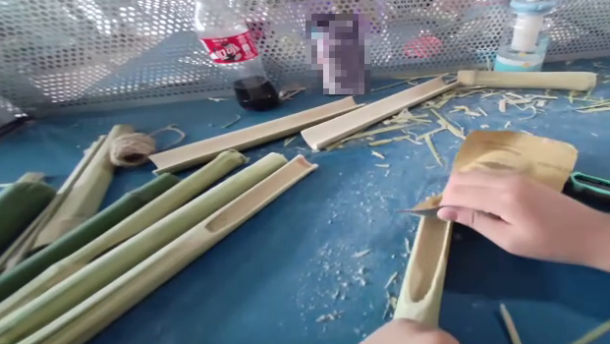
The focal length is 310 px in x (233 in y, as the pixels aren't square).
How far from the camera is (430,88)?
44.7 centimetres

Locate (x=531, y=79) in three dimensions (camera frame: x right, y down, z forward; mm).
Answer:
(337, -178, 379)

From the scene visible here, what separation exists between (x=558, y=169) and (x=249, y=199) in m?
0.31

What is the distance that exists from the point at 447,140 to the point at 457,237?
16.4 cm

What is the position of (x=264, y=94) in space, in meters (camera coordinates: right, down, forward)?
(-0.064, -0.161, 0.506)

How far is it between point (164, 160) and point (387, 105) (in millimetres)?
289

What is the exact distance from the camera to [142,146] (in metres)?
0.45

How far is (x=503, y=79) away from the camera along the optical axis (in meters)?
0.40

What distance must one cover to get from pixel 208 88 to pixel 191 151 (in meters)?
0.23

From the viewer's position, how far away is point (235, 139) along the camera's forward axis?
42.7cm

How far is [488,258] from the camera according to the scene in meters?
0.25

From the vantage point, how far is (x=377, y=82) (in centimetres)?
50.7

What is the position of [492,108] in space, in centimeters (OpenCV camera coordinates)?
(26.7, -11.4, 39.0)

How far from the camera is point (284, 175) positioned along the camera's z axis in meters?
0.37

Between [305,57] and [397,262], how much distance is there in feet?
1.34

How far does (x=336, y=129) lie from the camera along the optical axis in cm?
40.8

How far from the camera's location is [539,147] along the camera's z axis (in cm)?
26.4
